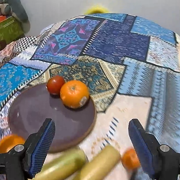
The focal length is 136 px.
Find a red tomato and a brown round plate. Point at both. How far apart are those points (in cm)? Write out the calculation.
Red tomato: at (55, 85), depth ≈ 30.7 cm
Brown round plate: at (33, 109), depth ≈ 29.0 cm
Offset across the image ≈ 7.5 cm
Depth offset = 30.7 - 29.0 = 1.7 cm
Total distance = sqrt(offset across the image^2 + depth offset^2) = sqrt(7.5^2 + 1.7^2) = 7.7 cm
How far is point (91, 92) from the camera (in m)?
0.345
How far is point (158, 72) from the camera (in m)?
0.366
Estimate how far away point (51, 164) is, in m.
0.178
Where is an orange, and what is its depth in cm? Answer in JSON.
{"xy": [74, 94], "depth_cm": 28.1}
